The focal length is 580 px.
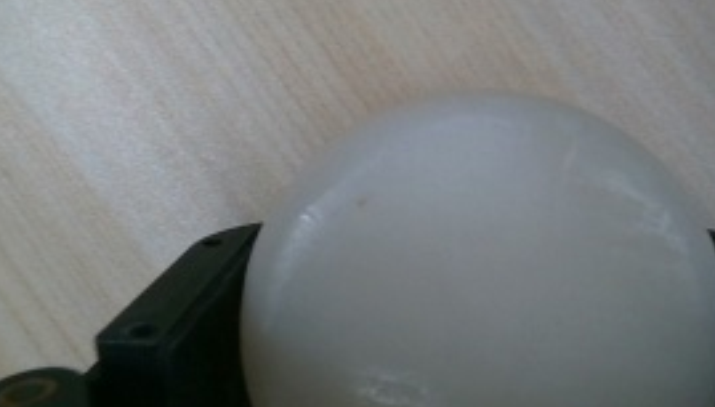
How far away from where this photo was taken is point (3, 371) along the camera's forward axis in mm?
117

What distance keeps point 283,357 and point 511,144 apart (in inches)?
1.56

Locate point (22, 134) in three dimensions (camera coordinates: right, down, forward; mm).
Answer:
(-60, -12, 111)

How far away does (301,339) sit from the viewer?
0.07m

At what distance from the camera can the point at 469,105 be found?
0.07 m

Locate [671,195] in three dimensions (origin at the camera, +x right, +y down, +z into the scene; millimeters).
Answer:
(40, -1, 69)

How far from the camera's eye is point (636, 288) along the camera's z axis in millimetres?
68

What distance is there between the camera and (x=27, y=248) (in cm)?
11.4

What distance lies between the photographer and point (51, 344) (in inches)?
4.54

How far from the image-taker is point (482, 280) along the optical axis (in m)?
0.07

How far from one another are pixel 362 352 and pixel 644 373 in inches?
1.38

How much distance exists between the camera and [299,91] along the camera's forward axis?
105 mm

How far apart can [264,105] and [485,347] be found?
0.197 ft

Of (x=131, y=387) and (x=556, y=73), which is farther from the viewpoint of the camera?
(x=556, y=73)

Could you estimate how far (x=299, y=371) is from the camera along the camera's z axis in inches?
2.93

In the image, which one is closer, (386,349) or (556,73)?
(386,349)

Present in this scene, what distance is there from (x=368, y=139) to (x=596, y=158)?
2.9cm

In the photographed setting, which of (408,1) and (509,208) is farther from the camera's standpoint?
(408,1)

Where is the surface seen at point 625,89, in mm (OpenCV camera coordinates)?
(48, -20, 98)

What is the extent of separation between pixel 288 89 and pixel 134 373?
0.06m

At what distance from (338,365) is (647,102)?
0.232 ft
